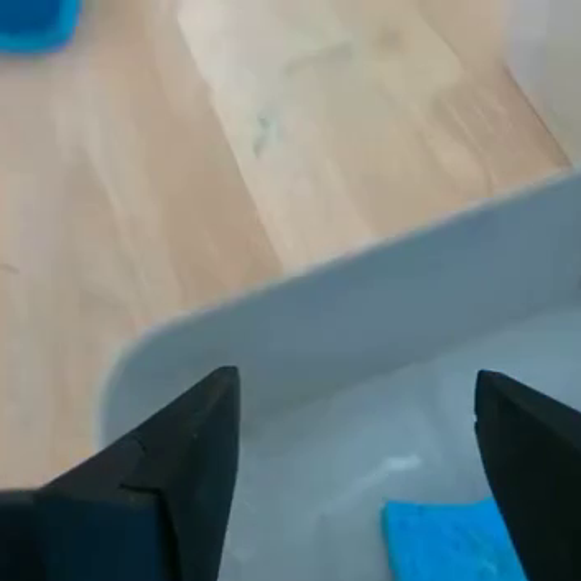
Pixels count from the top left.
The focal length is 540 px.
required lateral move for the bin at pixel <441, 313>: right
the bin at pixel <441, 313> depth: 18.9 cm
